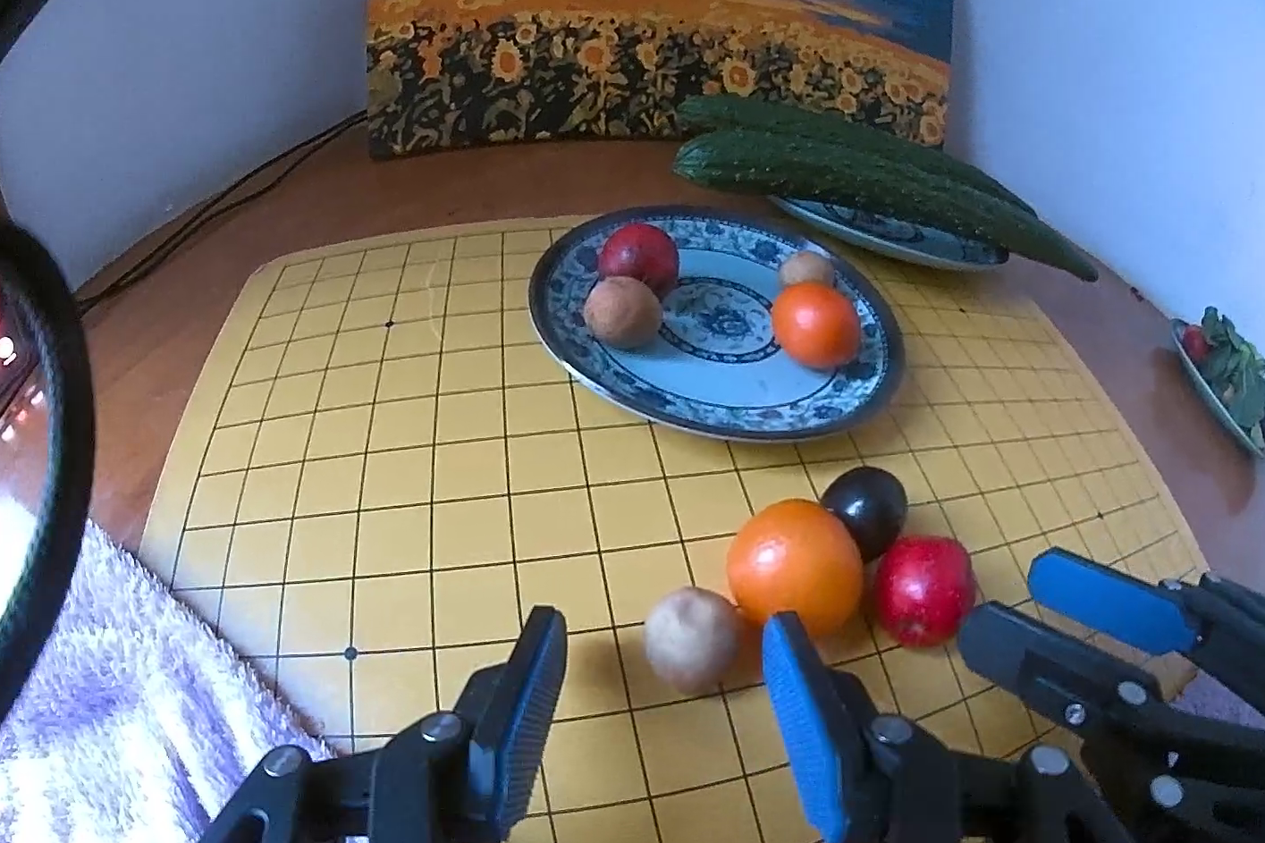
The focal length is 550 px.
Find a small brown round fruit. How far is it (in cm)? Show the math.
Pixel: (621, 313)
Edges: (588, 295), (657, 329)
Size in pixels = √((657 - 588)² + (329 - 295)²) = 77 px
Real size ≈ 2.6 cm
Depth = focal length · real size / size in pixels = 550 · 2.6 / 77 = 18.6 cm
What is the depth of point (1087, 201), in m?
0.378
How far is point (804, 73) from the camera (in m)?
0.339
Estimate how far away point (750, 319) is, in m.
0.214
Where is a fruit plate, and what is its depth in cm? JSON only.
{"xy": [716, 373], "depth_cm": 19.1}
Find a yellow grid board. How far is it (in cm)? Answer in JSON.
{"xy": [388, 474], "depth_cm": 15.5}
